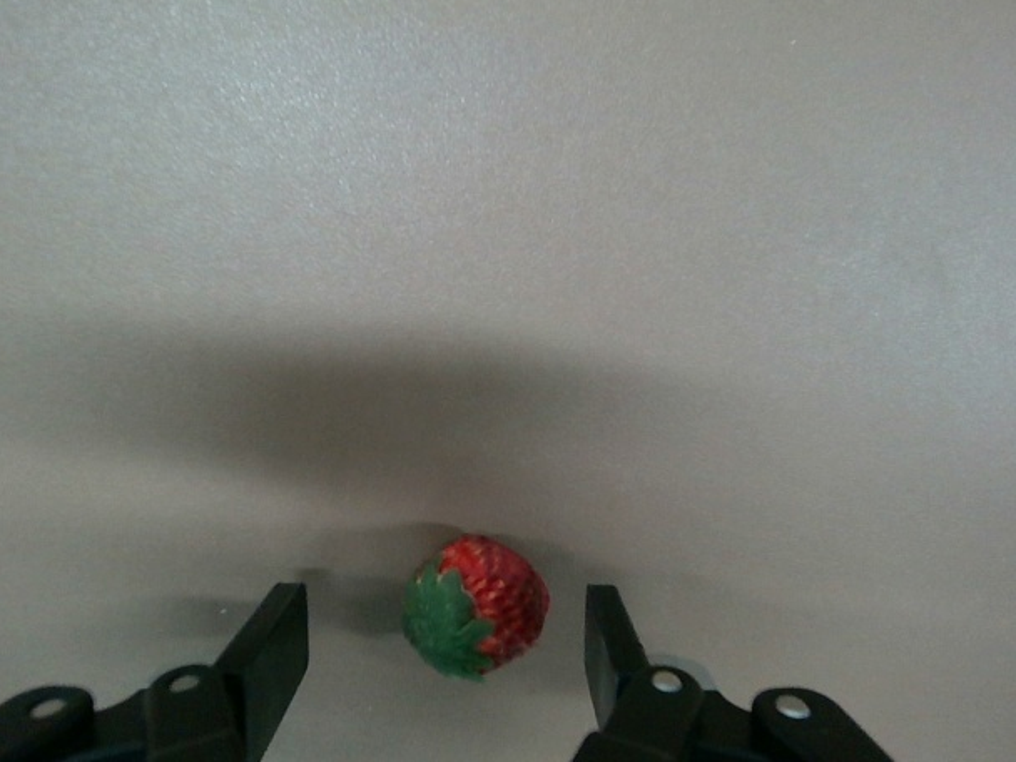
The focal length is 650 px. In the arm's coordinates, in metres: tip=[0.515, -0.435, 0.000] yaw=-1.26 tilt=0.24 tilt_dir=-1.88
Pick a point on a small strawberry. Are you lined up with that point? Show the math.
Small strawberry: pixel (475, 604)
Spot straight below the gripper: (445, 613)
Offset right in the picture ≈ 0.004 m
Offset up in the picture ≈ 0.016 m
Picture right, in the arm's axes = (cos(yaw), sin(yaw)) = (cos(-1.26), sin(-1.26)) = (0.306, -0.952)
Picture up, in the arm's axes = (-sin(yaw), cos(yaw)) = (0.952, 0.306)
Move = offset right * picture right + offset up * picture up = 0.004 * (0.306, -0.952) + 0.016 * (0.952, 0.306) = (0.016, 0.001) m
New position = tip + move = (0.515, -0.435) + (0.016, 0.001) = (0.531, -0.434) m
Distance to move = sqrt(0.016^2 + 0.001^2) = 0.016 m
Lined up (within 0.02 m)? 0.016 < 0.02, so yes
